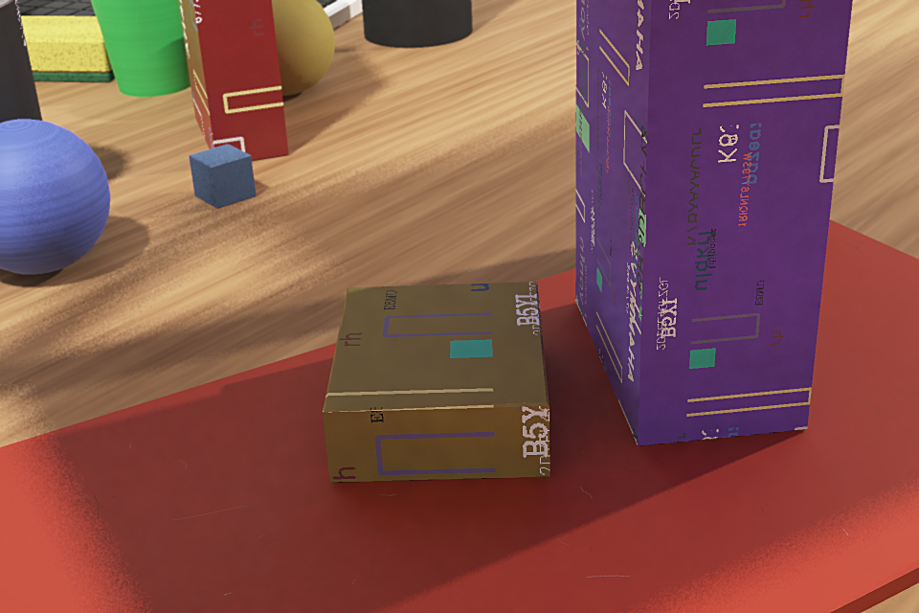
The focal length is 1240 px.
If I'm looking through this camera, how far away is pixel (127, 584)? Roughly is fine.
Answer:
35 centimetres.
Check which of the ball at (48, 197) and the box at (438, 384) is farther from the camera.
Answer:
The ball.
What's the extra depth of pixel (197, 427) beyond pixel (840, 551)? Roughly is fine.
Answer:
7 centimetres.
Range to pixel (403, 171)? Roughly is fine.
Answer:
64 centimetres.
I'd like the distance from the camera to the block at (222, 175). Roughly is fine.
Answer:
60 centimetres.
